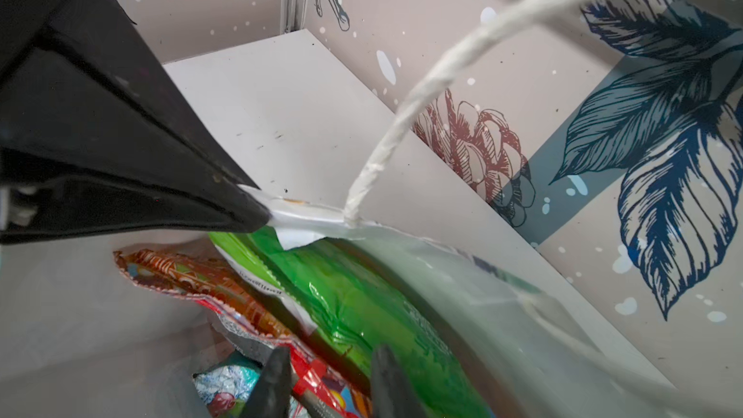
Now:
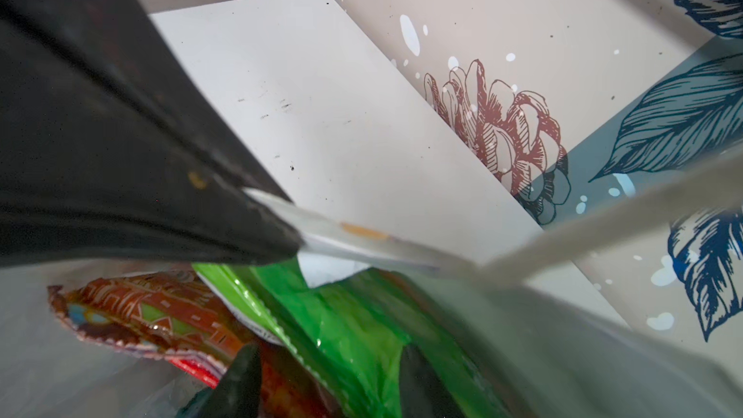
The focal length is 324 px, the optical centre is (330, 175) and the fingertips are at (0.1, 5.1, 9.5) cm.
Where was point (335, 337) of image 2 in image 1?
[307, 279]
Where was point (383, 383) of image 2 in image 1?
[339, 307]
